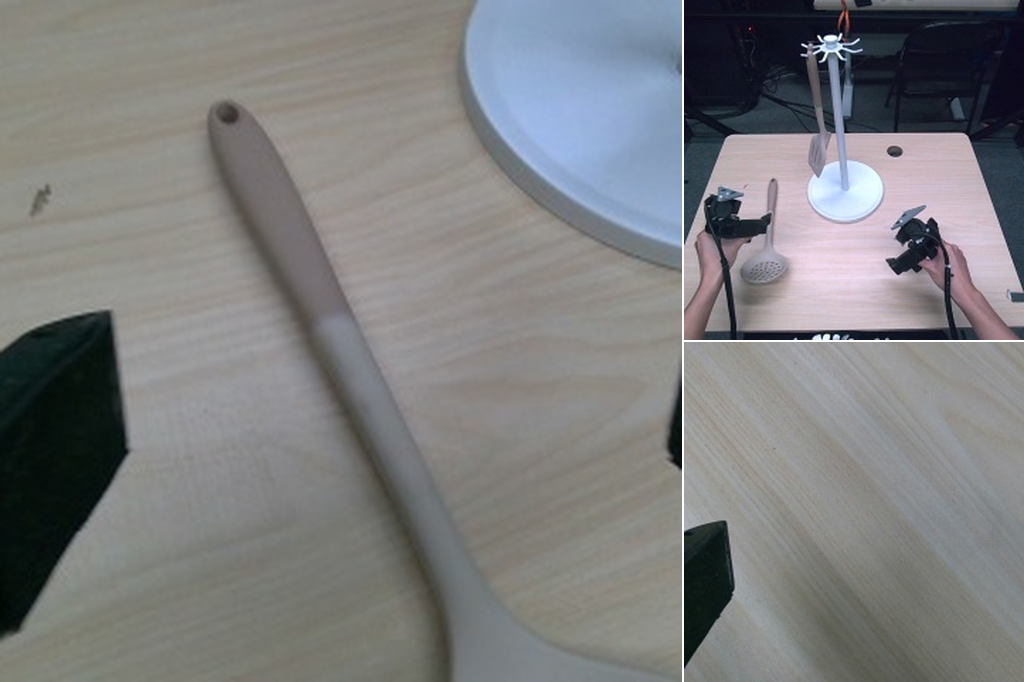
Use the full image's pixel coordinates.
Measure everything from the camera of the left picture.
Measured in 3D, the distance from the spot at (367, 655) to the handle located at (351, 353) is 3.4 inches.
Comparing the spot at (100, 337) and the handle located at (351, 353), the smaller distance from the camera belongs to the spot at (100, 337).
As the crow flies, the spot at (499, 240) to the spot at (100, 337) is 7.2 inches.
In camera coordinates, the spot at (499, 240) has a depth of 9.4 inches.
